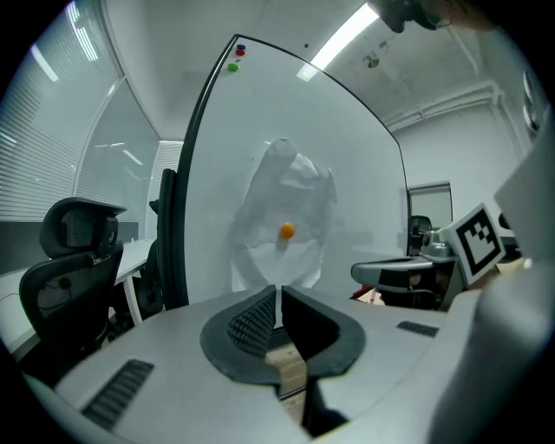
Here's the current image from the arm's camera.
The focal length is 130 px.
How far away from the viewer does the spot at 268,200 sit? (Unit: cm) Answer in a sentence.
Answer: In camera coordinates, the spot at 268,200 has a depth of 24.1 cm.
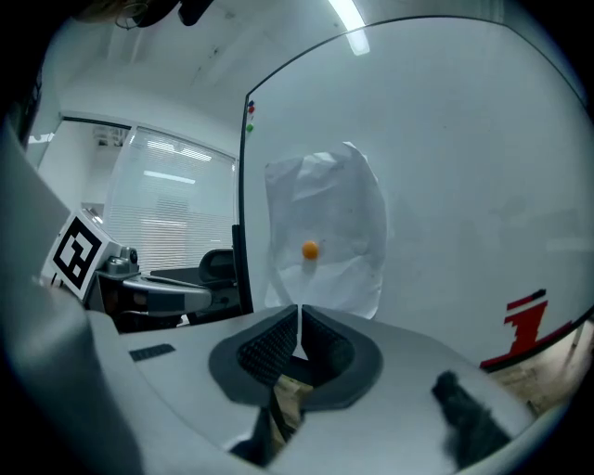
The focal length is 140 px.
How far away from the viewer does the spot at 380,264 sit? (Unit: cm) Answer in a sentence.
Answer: In camera coordinates, the spot at 380,264 has a depth of 17.0 cm.
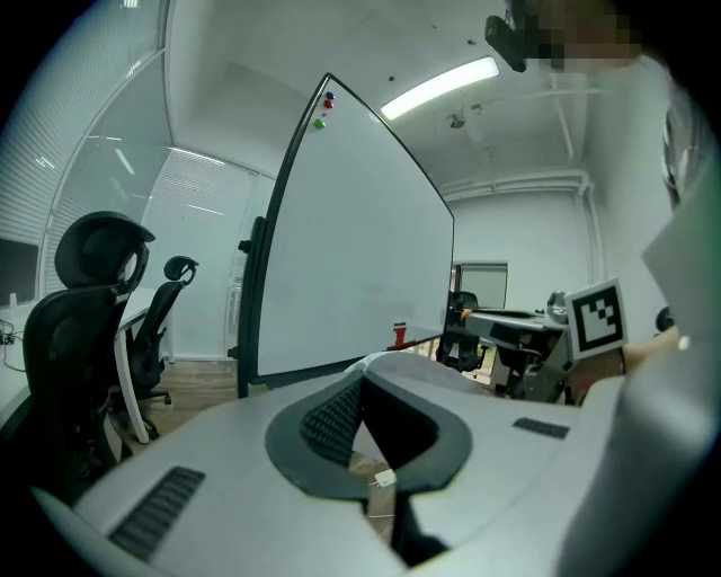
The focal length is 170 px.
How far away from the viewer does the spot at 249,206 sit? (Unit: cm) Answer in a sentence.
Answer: In camera coordinates, the spot at 249,206 has a depth of 178.5 cm.
